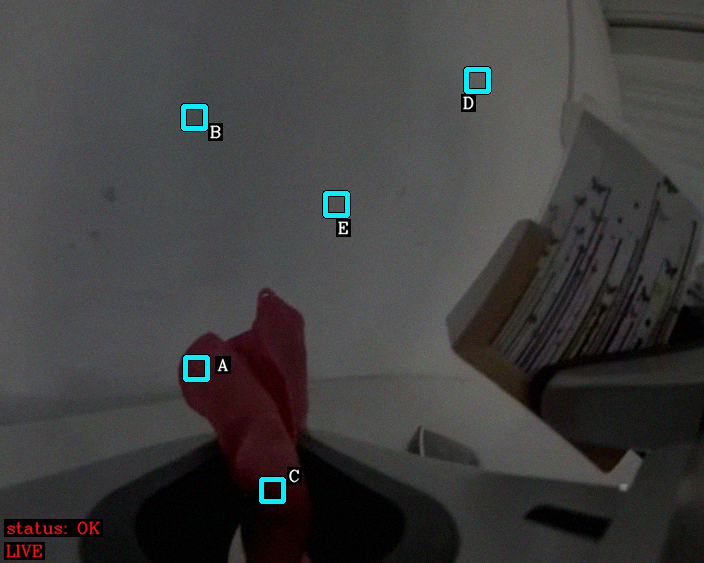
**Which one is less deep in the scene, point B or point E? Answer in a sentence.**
Point B sits closer.

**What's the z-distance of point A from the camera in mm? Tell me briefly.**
Somewhere near 90 millimetres.

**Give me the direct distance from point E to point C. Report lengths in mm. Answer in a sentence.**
My estimate is 197 millimetres.

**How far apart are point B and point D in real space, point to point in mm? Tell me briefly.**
About 318 millimetres.

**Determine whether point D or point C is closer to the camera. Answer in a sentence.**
It looks like point C is nearer.

